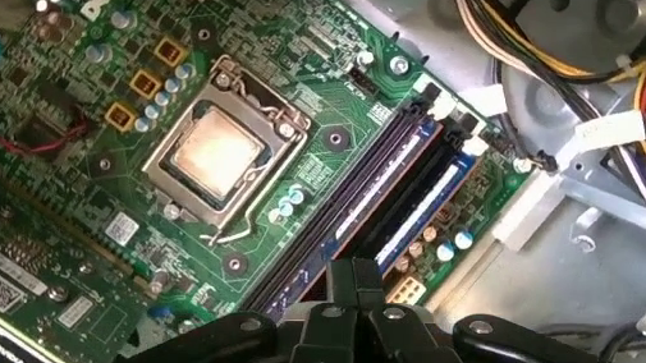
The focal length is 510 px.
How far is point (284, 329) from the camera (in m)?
0.117
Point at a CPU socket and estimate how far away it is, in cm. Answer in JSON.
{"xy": [232, 143], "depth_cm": 22.4}
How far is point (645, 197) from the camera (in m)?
0.214
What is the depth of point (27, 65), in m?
0.228
